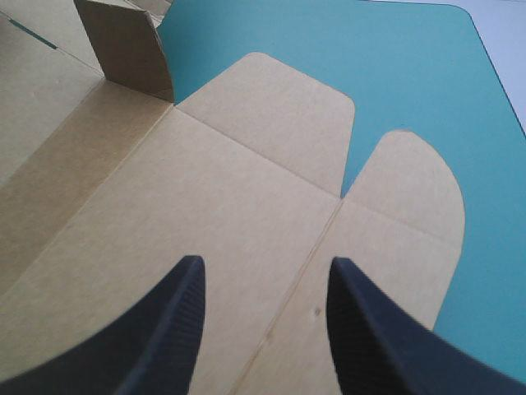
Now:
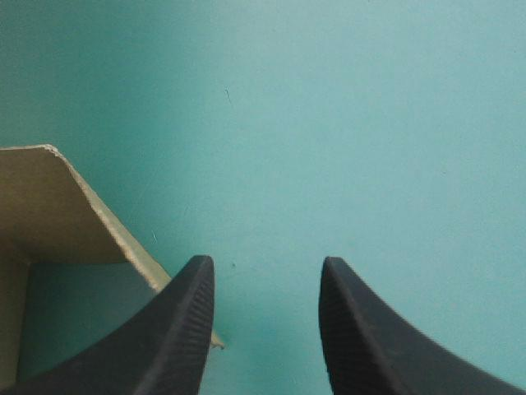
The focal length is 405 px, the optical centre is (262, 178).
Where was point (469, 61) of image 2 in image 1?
[418, 63]
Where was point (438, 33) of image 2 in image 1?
[394, 48]
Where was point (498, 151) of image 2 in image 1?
[443, 113]
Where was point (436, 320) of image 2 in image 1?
[398, 214]
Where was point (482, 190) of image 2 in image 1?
[432, 135]
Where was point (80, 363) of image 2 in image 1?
on the gripper
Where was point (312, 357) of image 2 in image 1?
[295, 233]
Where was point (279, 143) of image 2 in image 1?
[274, 101]
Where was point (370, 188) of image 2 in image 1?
[344, 130]
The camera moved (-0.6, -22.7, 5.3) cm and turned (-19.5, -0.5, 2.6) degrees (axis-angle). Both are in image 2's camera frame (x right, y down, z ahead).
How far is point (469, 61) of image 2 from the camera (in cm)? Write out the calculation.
Match in image 1: (418, 63)
Lens distortion: small
Without the rotation = (418, 63) rotated by (19.5, 0.5, -2.6) degrees = (441, -119)
Shift in y = -119 - 61 = -180 px
Pixels from centre = -119 - 178 = -297 px
Depth = (focal length * move down - pixels from centre * move ahead) / shift = (405 * (-22.7) - (-297) * 5.3) / (-180) = (-9193.5 - (-1574.1)) / (-180) = -7619.4 / (-180) = 42.3 cm
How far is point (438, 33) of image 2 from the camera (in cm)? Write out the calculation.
Match in image 1: (394, 48)
Lens distortion: small
Without the rotation = (394, 48) rotated by (19.5, 0.5, -2.6) degrees = (414, -139)
Shift in y = -139 - 33 = -172 px
Pixels from centre = -139 - 178 = -317 px
Depth = (focal length * move down - pixels from centre * move ahead) / shift = (405 * (-22.7) - (-317) * 5.3) / (-172) = (-9193.5 - (-1680.1)) / (-172) = -7513.4 / (-172) = 43.7 cm
